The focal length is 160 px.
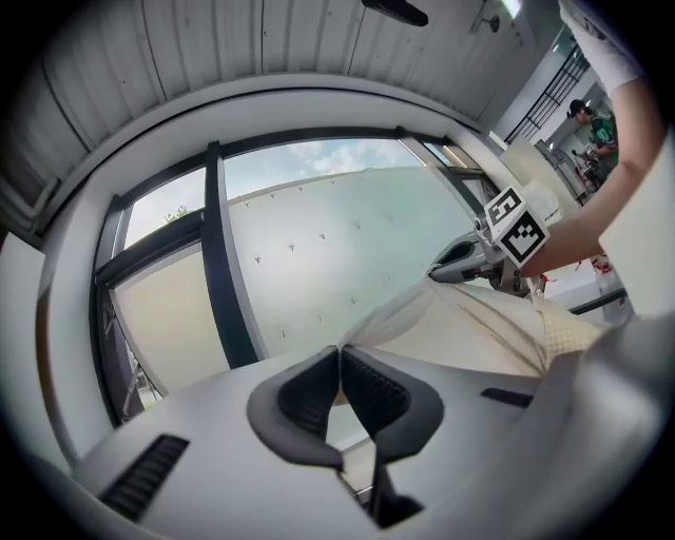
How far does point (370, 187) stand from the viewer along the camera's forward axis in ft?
2.953

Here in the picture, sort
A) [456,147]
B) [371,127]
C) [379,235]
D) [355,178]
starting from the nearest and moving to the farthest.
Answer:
[379,235] → [355,178] → [371,127] → [456,147]

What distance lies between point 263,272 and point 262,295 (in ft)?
0.317

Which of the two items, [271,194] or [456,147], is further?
[456,147]

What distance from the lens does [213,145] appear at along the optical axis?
728 mm

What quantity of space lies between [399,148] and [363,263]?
1279 mm

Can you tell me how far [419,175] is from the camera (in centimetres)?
106.5

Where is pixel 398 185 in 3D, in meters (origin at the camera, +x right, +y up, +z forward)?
(0.399, 0.569, 0.959)

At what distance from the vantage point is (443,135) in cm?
148.8

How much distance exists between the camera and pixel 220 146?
0.770 meters

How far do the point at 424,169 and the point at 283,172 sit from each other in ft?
3.713

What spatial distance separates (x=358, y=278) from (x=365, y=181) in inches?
25.00

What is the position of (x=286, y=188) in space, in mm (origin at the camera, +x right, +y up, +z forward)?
(-285, 445, 790)

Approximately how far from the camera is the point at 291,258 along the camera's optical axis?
660 mm

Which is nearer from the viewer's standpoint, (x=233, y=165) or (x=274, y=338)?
(x=274, y=338)

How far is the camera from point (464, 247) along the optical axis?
246 mm

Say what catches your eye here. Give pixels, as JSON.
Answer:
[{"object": "cloth", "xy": [476, 327]}]

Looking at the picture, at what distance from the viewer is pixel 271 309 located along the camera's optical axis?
0.577 metres
